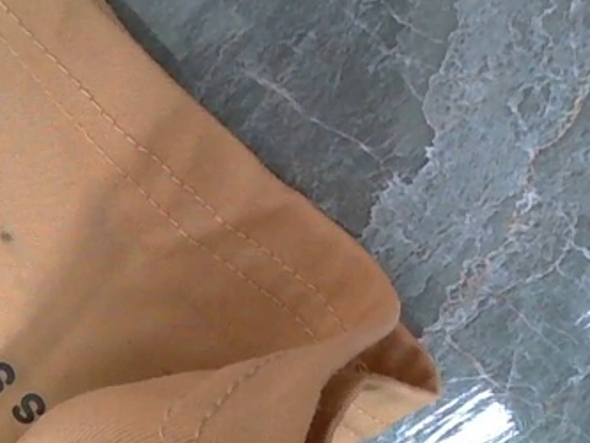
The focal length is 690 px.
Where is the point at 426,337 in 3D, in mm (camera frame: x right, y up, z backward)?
(26, -23, -135)

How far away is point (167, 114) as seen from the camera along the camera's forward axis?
0.397 ft

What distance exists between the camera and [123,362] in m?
0.132

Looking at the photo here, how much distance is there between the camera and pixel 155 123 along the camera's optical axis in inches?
4.76

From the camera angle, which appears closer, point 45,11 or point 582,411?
point 45,11

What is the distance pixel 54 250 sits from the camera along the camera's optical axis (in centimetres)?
12.8

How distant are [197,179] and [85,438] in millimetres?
49

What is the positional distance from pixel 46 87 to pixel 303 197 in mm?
49

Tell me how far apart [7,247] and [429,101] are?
3.20 inches

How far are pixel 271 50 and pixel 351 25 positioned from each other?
14mm

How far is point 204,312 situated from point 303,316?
1.9 centimetres

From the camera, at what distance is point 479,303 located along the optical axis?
0.133 metres

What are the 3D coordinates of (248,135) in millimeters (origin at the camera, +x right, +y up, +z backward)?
(-8, 15, -127)

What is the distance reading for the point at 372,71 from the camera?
0.123 m

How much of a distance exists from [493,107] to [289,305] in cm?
5.1

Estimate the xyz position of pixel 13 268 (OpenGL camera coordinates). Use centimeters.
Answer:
(-5.3, -0.9, -12.9)

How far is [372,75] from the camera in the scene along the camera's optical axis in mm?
123

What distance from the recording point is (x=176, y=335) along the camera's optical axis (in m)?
0.130

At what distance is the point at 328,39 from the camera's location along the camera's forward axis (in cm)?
12.2
